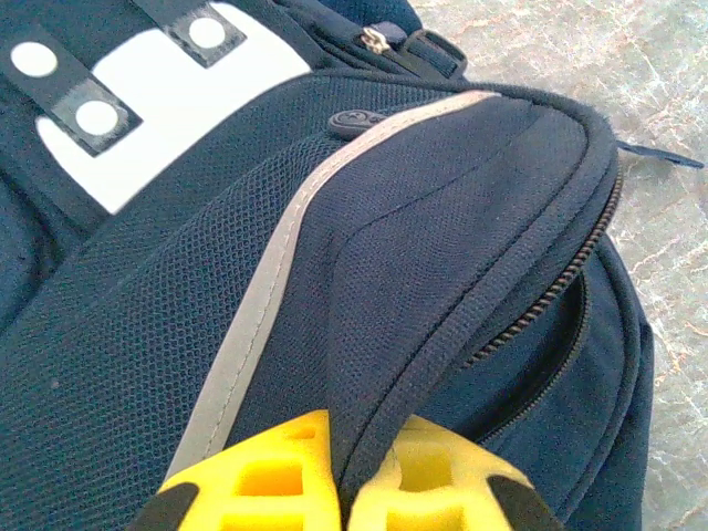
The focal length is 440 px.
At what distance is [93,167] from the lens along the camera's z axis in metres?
0.16

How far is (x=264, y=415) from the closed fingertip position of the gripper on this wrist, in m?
0.02

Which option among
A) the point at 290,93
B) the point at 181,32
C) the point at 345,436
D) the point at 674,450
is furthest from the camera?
the point at 674,450

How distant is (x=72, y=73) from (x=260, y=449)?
17.5 centimetres

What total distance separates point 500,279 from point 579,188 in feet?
0.09

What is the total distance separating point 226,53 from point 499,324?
0.537 ft

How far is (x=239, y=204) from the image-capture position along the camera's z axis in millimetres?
118

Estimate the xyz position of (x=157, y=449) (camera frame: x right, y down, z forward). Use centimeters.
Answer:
(-4.6, 4.4, 10.3)

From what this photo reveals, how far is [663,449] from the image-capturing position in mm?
246

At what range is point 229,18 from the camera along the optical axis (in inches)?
7.32

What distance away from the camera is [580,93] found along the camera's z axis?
0.978ft

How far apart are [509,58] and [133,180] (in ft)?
0.87

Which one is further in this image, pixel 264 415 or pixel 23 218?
pixel 23 218

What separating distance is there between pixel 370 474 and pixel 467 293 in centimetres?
3.3

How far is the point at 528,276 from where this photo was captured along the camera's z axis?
0.08 m

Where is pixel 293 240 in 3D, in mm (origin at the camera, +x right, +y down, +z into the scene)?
(-14, -6, 108)

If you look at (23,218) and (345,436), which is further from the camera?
(23,218)

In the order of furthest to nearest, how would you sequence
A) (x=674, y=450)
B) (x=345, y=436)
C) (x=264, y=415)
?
1. (x=674, y=450)
2. (x=264, y=415)
3. (x=345, y=436)

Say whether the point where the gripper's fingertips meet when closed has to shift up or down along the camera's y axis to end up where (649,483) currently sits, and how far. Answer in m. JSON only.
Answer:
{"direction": "down", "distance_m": 0.087}

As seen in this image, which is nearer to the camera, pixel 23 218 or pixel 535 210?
pixel 535 210

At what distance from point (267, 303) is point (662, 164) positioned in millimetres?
302

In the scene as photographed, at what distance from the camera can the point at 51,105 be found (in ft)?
0.55

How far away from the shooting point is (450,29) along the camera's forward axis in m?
0.31

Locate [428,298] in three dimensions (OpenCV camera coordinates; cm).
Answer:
(1.4, 0.6, 7.7)

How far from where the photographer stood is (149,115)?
0.559 feet

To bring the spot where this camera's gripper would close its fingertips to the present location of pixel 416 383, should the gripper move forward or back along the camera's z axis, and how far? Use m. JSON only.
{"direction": "back", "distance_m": 0.026}

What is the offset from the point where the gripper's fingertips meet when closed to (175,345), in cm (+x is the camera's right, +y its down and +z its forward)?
(-4.5, -1.5, 1.6)
